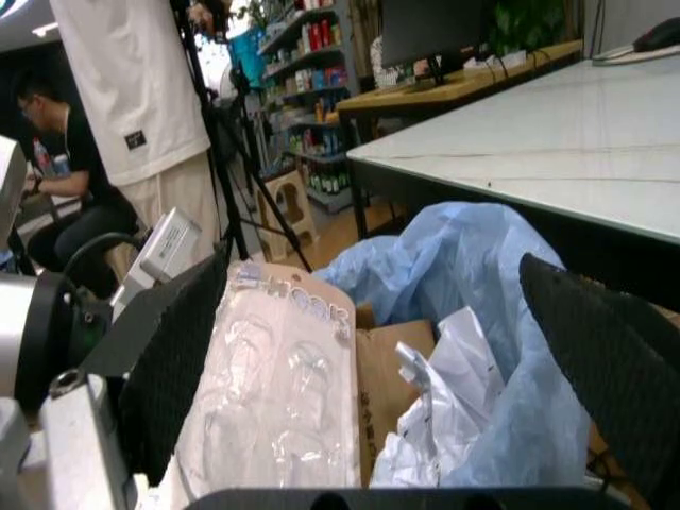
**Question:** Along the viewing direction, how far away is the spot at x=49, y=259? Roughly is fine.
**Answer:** 199 centimeters

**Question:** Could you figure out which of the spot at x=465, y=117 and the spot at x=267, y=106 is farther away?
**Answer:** the spot at x=267, y=106

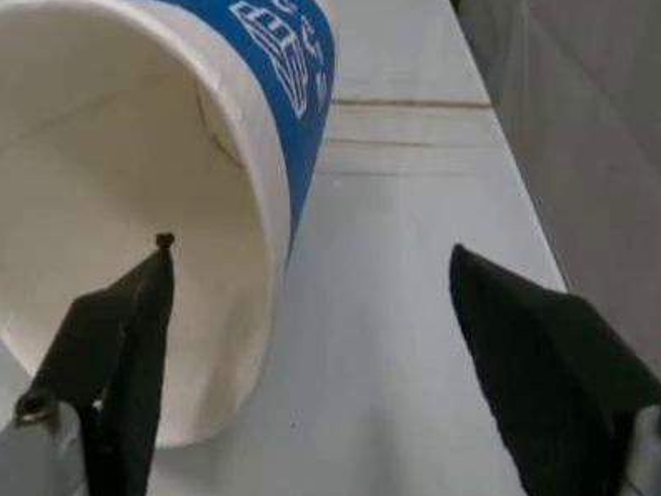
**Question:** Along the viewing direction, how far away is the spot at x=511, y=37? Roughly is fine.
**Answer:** 153 centimeters

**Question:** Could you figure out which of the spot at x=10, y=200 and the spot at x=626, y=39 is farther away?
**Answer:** the spot at x=626, y=39

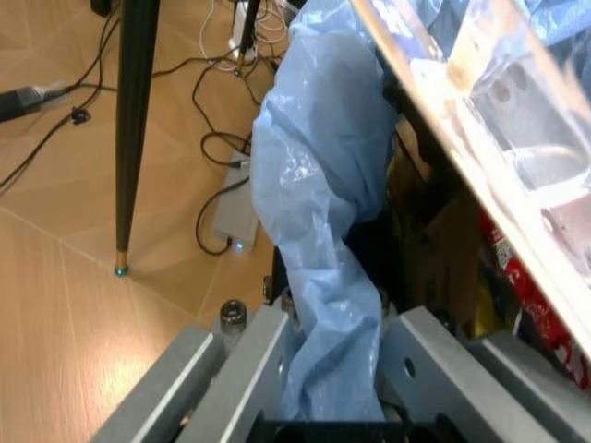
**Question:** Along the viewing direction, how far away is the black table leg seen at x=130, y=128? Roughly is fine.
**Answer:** 49 centimeters

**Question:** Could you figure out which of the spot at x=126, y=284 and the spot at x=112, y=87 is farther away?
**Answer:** the spot at x=112, y=87

